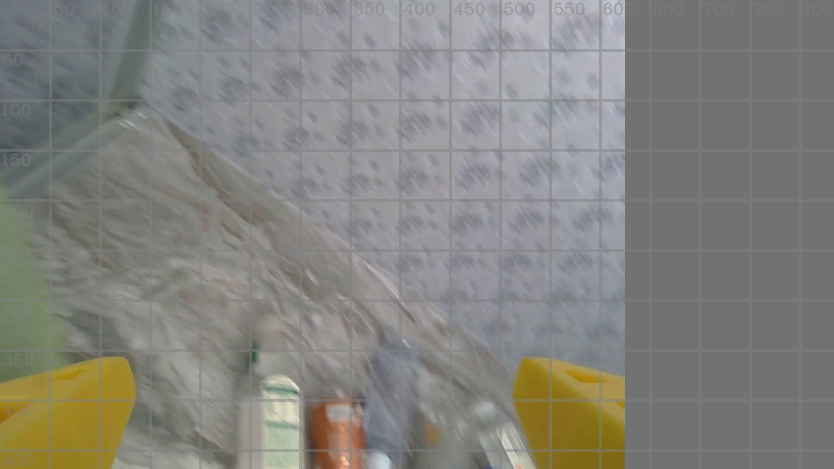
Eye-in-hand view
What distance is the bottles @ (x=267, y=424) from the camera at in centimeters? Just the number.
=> 35.4
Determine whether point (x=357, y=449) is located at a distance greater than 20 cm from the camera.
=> yes
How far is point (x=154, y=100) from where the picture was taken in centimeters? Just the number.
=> 60.1
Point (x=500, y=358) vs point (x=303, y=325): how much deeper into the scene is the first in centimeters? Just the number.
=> 22.9
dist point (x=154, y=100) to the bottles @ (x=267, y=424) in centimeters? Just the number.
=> 50.6
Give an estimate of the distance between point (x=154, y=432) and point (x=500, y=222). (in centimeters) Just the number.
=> 53.7
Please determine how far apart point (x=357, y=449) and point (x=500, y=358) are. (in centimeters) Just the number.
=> 47.9
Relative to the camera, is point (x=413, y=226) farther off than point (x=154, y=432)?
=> yes
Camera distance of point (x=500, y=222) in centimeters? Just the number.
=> 59.1
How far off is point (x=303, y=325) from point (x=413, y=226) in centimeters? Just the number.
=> 25.1
